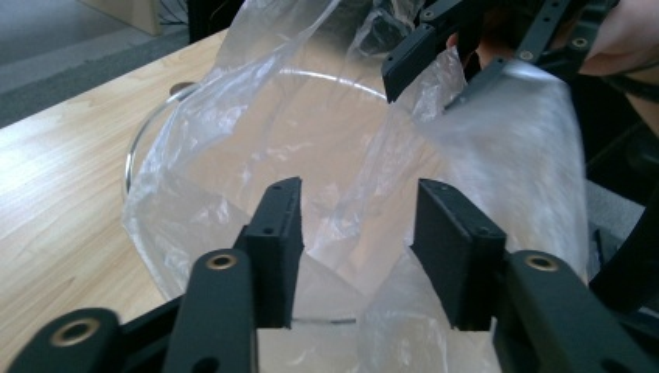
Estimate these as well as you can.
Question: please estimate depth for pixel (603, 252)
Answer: 1.444 m

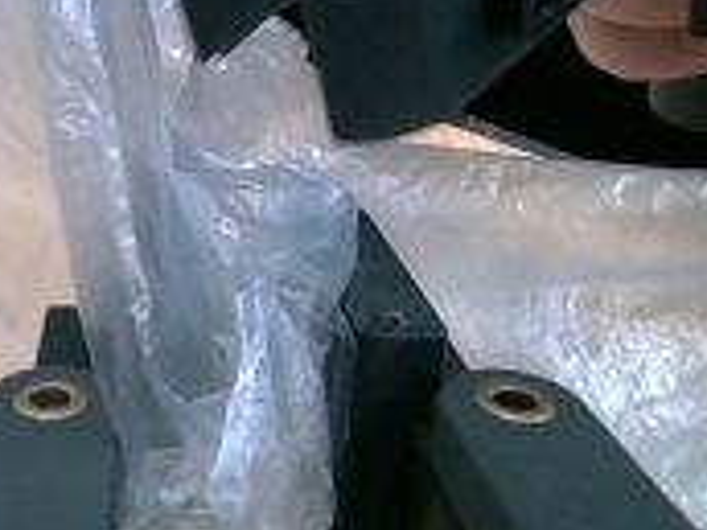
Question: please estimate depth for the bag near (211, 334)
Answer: 0.091 m

